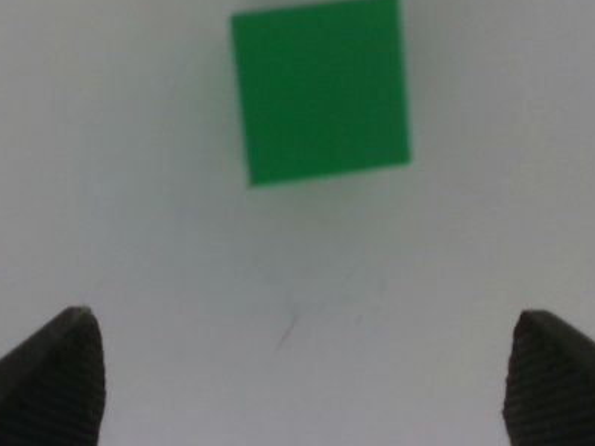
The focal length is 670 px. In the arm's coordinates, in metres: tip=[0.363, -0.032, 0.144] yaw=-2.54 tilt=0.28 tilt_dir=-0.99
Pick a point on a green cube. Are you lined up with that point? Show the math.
Green cube: at (318, 87)
Where the gripper would land: (287, 234)
Offset right in the image ≈ 0.008 m
Offset up in the image ≈ 0.052 m
Image right, in the arm's axes = (cos(yaw), sin(yaw)) = (cos(-2.54), sin(-2.54)) = (-0.824, -0.566)
Image up, in the arm's axes = (-sin(yaw), cos(yaw)) = (0.566, -0.824)
Move = offset right · image right + offset up · image up = 0.008 · (-0.824, -0.566) + 0.052 · (0.566, -0.824) = (0.023, -0.047) m
New position = tip + move = (0.363, -0.032) + (0.023, -0.047) = (0.386, -0.079) m
Length of the move = √(0.023² + (-0.047)²) = 0.052 m
Lined up (within 0.02 m)? 0.052 ≥ 0.02, so no
